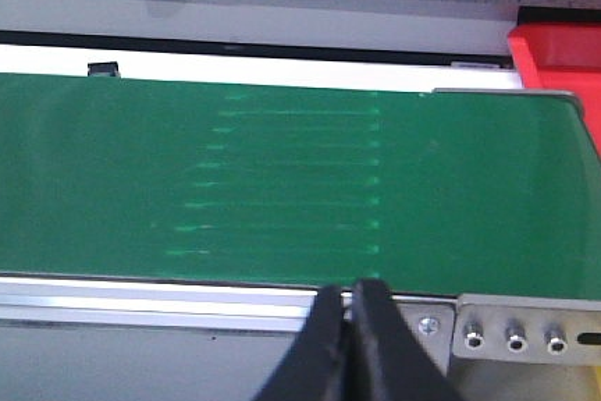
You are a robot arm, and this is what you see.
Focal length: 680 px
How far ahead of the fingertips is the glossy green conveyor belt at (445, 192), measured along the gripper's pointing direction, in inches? 6.7 in
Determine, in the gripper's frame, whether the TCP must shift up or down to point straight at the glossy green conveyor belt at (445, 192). Down
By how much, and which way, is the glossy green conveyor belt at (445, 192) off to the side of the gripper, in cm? Right 3.8 cm
